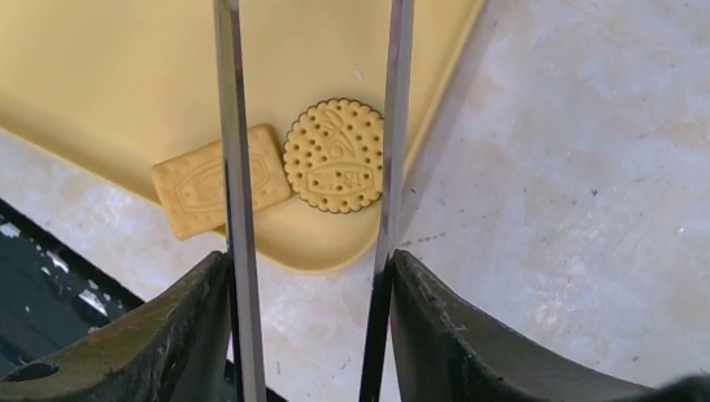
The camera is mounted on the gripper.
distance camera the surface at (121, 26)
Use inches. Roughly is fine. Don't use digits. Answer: ten inches
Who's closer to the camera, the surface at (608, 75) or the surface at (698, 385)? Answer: the surface at (698, 385)
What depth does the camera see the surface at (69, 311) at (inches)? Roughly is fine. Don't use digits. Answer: eleven inches
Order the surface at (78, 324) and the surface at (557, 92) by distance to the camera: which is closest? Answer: the surface at (557, 92)
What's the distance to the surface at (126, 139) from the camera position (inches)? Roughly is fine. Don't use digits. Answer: eleven inches
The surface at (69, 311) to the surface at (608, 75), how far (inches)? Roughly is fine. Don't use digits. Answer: eleven inches
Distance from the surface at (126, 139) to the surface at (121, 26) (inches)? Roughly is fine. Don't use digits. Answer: two inches
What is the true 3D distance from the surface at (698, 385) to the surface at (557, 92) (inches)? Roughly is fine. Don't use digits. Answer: nine inches
